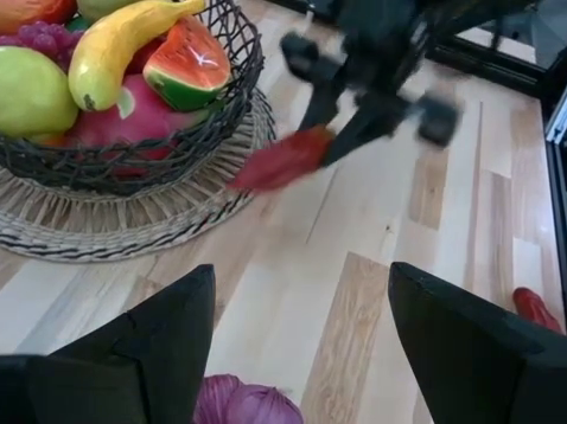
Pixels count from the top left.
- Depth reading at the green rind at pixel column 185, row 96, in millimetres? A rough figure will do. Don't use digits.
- three hundred thirty-nine millimetres
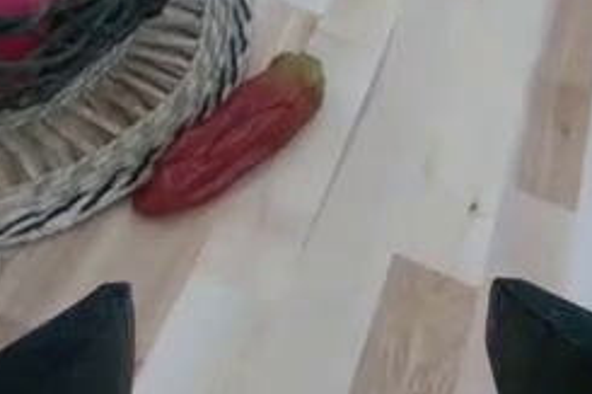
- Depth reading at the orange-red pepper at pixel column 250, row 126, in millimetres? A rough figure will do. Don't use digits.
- four hundred one millimetres
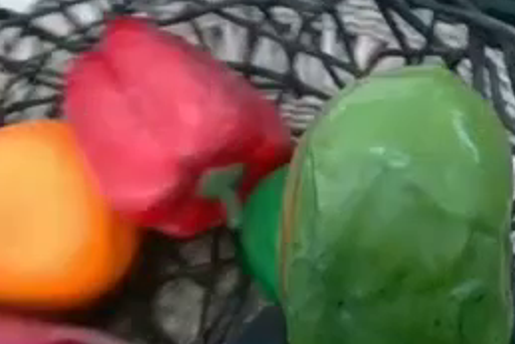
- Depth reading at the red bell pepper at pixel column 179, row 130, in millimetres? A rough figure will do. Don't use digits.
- two hundred thirty millimetres
